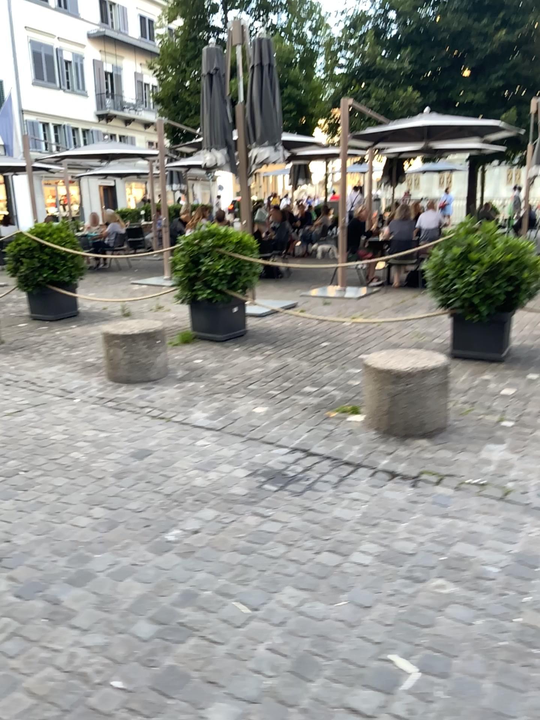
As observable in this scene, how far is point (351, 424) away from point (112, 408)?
5.24ft

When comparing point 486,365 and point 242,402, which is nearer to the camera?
point 242,402

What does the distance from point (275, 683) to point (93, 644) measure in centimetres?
58

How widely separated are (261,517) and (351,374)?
7.60ft

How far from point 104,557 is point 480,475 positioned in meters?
1.81

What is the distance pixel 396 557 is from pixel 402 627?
1.34ft

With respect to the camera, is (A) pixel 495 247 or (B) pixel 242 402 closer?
(B) pixel 242 402

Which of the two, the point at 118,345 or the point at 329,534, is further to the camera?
the point at 118,345

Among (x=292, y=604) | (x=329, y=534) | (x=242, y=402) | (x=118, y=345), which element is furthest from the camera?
(x=118, y=345)

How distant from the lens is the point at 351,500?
9.02 feet

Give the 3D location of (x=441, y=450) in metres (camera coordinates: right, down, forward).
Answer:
(0.94, 0.53, 3.29)

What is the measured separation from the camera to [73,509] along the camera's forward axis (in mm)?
2693

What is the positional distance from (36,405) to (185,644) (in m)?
2.68

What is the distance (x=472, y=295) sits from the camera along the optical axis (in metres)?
4.78

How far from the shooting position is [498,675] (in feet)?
5.57

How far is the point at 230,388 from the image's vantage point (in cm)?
447

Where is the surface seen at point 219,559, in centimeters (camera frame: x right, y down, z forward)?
(-19, 78, 228)

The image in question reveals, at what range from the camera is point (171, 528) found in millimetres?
2510

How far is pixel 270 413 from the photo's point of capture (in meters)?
3.92

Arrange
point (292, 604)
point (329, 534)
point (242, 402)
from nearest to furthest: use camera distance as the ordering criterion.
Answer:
1. point (292, 604)
2. point (329, 534)
3. point (242, 402)

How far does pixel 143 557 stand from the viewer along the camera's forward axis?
2.31 meters

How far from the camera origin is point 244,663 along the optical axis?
175cm

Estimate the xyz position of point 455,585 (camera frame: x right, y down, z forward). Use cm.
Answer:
(65, 81, 211)
